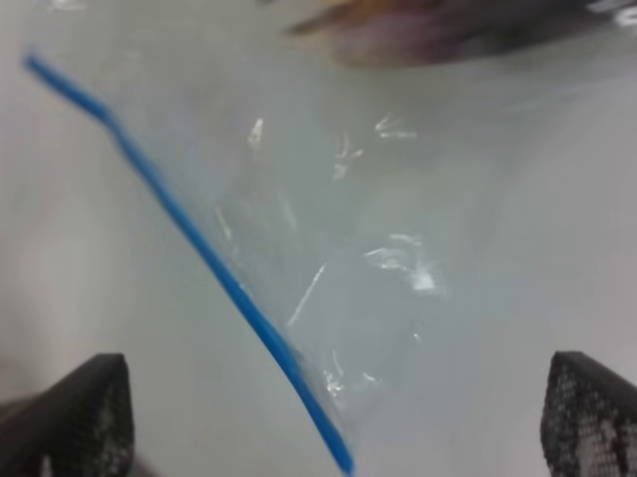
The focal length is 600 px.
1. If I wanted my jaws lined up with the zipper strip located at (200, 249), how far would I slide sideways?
Left: 6.8 cm
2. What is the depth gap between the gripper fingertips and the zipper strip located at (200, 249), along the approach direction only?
23.7 cm
